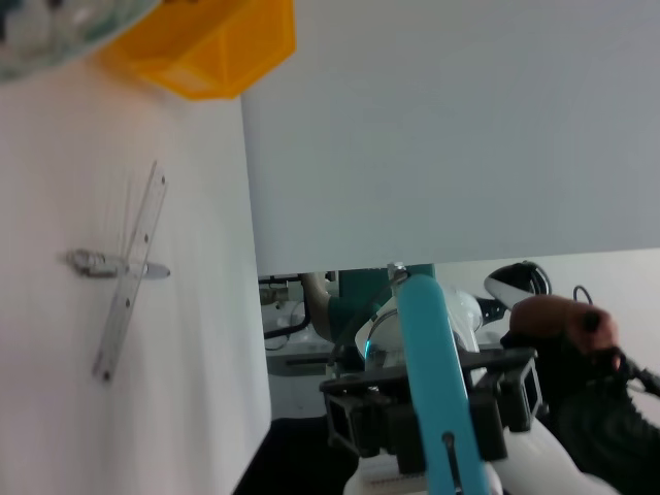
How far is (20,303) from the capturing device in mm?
328

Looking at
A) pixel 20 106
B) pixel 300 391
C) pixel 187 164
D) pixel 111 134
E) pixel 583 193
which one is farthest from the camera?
pixel 300 391

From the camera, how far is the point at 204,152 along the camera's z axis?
26.15 inches

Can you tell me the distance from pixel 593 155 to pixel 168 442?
0.61m

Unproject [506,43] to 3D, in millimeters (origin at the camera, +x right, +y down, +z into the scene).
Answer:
(234, -262, 803)

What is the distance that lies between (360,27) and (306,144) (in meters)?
0.17

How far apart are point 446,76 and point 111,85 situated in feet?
1.60

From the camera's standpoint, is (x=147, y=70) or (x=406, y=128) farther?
(x=406, y=128)

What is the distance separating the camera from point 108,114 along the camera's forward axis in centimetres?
44.7

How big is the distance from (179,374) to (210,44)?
0.28m

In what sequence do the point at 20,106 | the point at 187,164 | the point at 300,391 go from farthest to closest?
the point at 300,391
the point at 187,164
the point at 20,106

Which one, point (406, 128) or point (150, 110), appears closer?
point (150, 110)

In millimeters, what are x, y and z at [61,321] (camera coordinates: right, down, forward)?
(-150, 41, 364)

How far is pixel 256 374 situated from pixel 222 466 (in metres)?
0.17

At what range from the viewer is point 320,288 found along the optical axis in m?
1.48

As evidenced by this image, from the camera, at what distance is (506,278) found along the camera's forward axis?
7.006 ft

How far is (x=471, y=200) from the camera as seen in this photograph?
0.82 meters

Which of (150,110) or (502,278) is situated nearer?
(150,110)

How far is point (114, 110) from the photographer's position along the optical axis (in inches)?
17.99

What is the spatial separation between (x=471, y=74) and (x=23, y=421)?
67.6 cm

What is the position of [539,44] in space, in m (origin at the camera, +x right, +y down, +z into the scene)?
(0.273, -0.259, 0.798)

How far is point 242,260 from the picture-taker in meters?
0.78

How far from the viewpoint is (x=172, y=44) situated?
40.9 cm
